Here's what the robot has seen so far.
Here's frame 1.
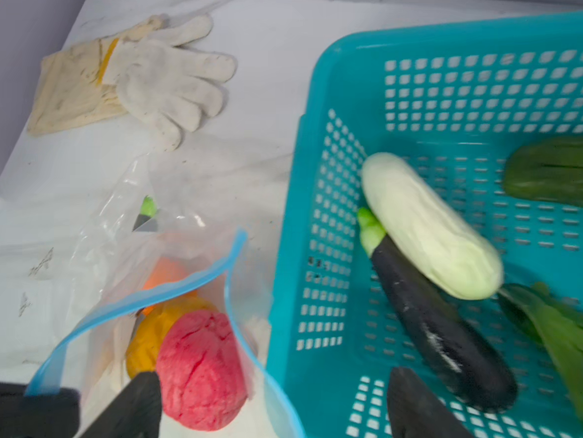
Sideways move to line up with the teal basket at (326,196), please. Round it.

2 in right

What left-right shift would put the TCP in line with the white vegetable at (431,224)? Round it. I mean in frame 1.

5 in right

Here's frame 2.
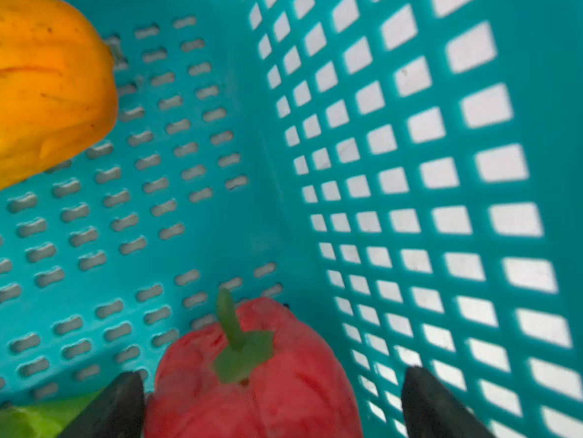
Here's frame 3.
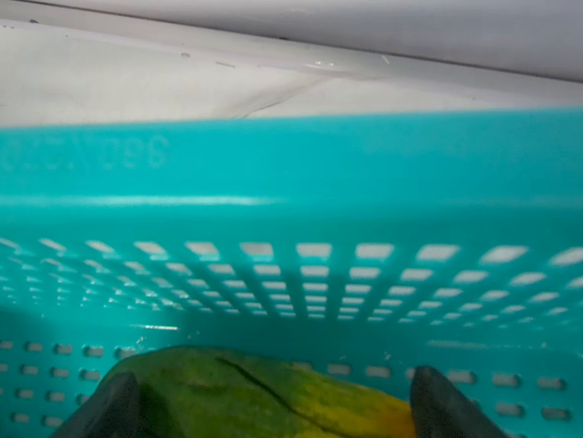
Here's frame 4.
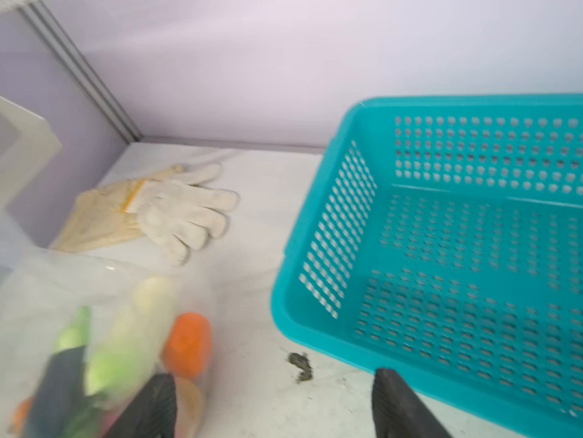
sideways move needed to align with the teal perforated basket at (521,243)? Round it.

10 in right

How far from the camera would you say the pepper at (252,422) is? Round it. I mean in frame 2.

about 3 in

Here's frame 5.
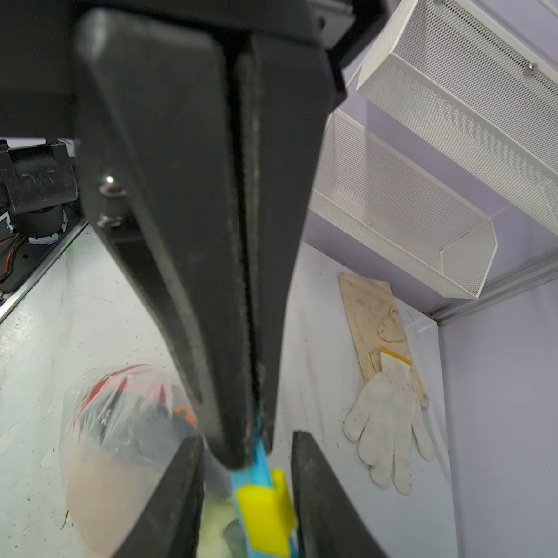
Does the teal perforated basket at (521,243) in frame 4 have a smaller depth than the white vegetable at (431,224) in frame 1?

no

